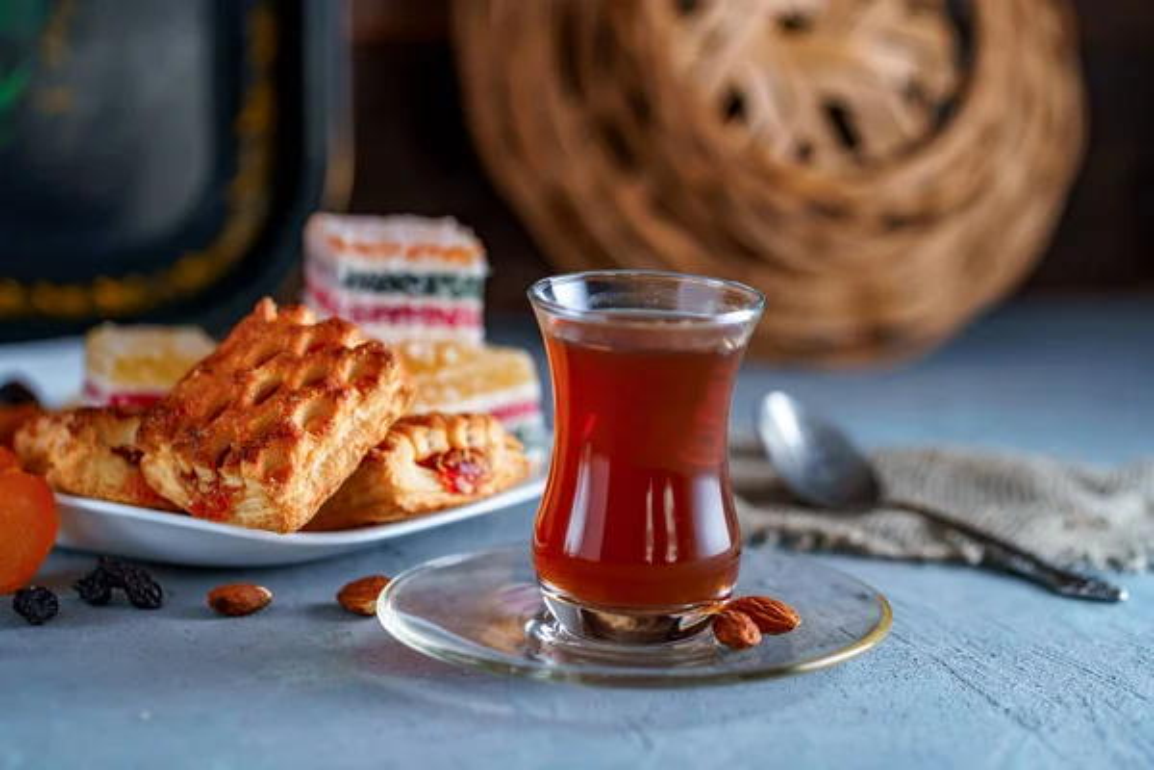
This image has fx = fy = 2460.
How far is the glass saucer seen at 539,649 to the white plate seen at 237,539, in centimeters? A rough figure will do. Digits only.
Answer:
10
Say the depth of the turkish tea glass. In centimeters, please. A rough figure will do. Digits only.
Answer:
58
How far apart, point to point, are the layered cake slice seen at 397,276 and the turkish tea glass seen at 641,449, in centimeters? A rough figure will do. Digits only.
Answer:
20
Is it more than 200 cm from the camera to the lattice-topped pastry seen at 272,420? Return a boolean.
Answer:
False
